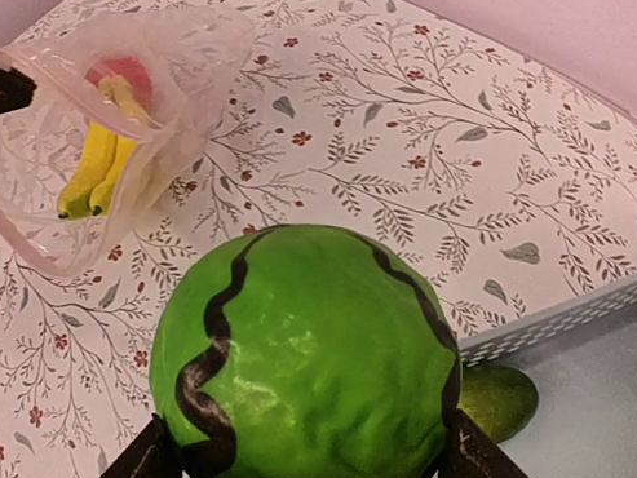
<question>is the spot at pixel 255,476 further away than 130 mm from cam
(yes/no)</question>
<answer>no</answer>
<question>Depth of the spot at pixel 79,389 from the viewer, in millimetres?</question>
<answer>Estimated at 318 mm.</answer>
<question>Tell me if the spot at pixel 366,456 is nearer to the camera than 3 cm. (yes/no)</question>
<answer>no</answer>
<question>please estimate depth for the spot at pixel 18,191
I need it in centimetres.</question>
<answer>I'd say 42.4 cm.</answer>
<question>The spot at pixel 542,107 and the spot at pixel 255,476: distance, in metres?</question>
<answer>Around 0.408 m.</answer>
